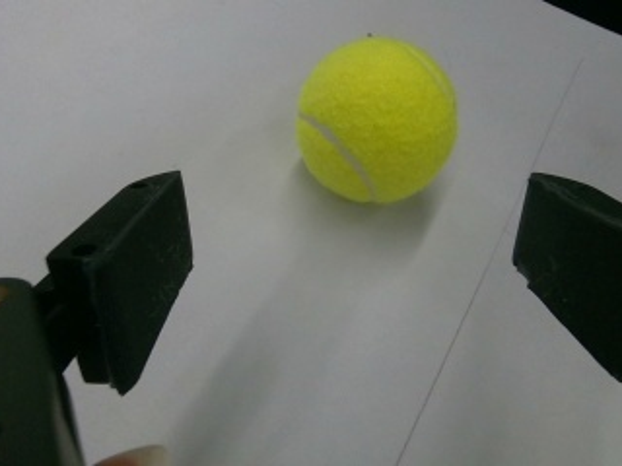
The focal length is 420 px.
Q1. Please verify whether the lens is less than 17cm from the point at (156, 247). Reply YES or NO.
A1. YES

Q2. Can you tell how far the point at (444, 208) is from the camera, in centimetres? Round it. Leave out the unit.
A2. 20

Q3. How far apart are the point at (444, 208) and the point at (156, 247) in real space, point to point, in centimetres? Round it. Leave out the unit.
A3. 15

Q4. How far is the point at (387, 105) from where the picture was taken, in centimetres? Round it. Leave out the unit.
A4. 14

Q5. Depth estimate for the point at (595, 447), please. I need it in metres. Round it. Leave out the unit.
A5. 0.15

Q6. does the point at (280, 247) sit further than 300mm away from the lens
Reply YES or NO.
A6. NO

